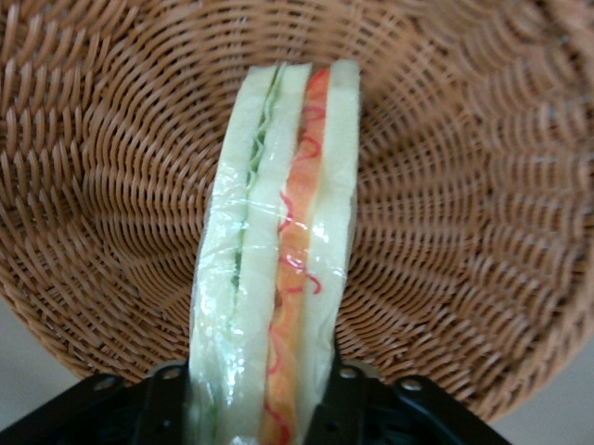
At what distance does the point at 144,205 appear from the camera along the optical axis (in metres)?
0.207

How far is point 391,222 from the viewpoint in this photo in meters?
0.195

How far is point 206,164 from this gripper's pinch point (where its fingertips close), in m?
0.100

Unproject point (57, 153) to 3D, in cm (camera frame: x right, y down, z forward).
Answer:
(-12.8, -3.9, 18.8)

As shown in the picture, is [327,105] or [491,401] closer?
[327,105]

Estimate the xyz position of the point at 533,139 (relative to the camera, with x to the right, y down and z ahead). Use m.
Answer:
(0.094, -0.035, 0.144)

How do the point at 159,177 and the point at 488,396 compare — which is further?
the point at 159,177

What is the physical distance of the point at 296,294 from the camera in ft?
0.365

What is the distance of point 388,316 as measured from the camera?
0.706 feet

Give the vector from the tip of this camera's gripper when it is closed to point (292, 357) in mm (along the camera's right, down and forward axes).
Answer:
(10, -13, -55)

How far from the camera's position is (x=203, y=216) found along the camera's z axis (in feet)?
0.682

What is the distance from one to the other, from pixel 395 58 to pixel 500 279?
118 mm

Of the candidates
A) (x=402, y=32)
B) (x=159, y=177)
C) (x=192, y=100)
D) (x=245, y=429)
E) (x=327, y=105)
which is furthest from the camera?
(x=159, y=177)

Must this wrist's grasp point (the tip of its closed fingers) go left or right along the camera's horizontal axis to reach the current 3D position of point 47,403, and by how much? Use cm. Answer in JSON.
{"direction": "left", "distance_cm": 5.9}

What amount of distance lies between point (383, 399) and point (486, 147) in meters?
0.121

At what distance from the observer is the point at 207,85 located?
0.578 ft

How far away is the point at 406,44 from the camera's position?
15.6 cm

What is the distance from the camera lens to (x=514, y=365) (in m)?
0.167

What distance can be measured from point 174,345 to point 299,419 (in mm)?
154

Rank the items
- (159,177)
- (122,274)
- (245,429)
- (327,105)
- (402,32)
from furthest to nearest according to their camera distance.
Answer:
(122,274) → (159,177) → (402,32) → (327,105) → (245,429)

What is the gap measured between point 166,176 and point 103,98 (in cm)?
4.9

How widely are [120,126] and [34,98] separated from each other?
3.7cm

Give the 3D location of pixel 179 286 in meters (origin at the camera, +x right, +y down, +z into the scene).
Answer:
(-0.076, 0.037, 0.228)

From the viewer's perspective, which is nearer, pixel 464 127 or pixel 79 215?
pixel 464 127

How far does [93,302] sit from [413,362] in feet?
0.638

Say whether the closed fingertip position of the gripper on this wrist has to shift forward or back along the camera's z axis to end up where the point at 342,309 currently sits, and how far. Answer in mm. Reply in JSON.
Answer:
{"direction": "forward", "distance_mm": 59}

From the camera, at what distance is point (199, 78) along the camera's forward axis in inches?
6.87
